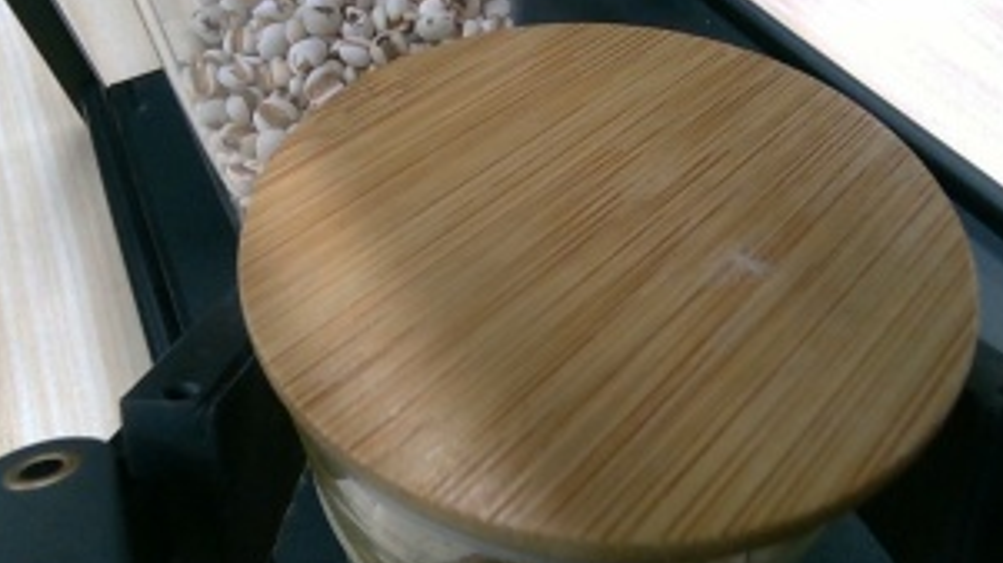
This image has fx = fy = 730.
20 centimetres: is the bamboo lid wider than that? No.
